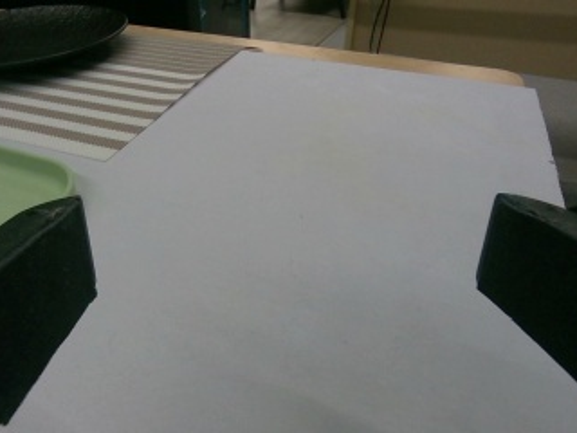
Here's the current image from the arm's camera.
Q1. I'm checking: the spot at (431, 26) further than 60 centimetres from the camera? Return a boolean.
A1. true

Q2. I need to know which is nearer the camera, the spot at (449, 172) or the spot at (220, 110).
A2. the spot at (449, 172)

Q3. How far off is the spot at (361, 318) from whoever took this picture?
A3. about 16.7 centimetres

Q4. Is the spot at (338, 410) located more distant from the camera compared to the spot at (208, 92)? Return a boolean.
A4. false

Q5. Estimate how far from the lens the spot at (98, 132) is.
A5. about 27.7 centimetres

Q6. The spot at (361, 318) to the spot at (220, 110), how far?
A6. about 20.6 centimetres

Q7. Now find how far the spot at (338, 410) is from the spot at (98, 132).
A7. about 24.6 centimetres

